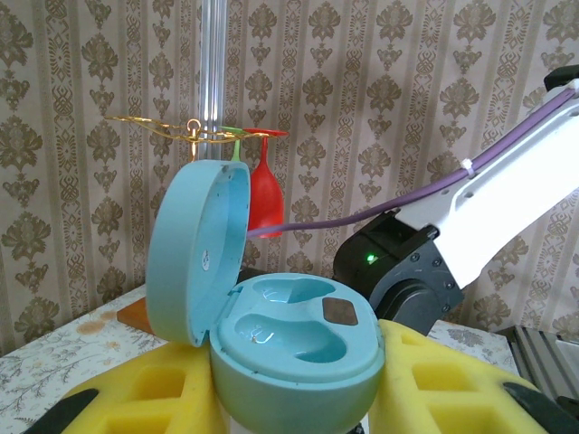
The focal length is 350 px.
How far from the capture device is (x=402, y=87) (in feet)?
2.294

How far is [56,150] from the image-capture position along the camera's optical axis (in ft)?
1.761

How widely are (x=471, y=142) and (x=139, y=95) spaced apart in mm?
642

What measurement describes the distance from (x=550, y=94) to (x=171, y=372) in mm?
342

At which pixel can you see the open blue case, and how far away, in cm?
(298, 335), 8.0 cm

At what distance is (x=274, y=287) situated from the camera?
0.342ft

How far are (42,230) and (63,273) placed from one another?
8.7 centimetres

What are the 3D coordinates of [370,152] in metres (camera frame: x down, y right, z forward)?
(-0.138, 0.165, 0.745)

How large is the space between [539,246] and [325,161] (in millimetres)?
451

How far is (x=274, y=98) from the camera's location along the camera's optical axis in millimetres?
799

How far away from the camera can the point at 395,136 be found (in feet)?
2.366

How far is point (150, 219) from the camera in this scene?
0.753 metres

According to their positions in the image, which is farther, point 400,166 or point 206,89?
point 206,89

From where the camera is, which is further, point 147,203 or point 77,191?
point 147,203

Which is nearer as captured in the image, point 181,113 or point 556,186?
point 556,186

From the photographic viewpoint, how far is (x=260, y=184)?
0.565m

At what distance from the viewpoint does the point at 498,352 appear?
0.611 m

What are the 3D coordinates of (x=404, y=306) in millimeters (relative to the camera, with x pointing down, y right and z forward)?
(55, 69, 217)
